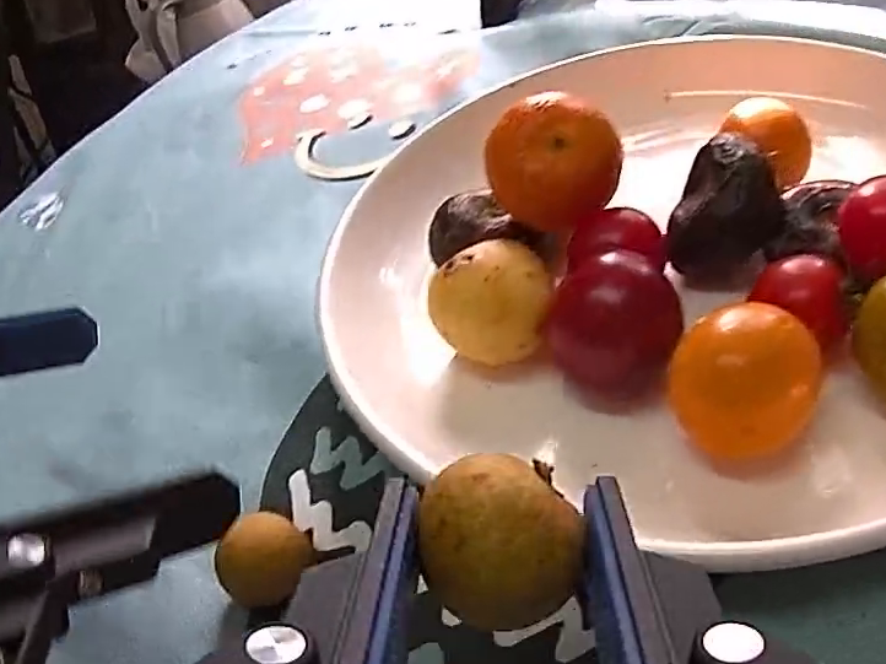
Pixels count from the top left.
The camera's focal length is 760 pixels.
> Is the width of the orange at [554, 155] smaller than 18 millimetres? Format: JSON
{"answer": false}
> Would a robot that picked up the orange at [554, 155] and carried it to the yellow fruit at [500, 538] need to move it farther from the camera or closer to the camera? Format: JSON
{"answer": "closer"}
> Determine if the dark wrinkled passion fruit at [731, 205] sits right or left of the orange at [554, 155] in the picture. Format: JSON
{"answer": "right"}
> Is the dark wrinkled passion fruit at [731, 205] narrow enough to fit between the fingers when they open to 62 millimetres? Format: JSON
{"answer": true}
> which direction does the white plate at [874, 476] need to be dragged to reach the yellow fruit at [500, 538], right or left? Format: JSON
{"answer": "left"}
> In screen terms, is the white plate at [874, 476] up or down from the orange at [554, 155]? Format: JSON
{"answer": "down"}
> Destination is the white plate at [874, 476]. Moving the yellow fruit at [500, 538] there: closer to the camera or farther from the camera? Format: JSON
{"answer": "farther"}
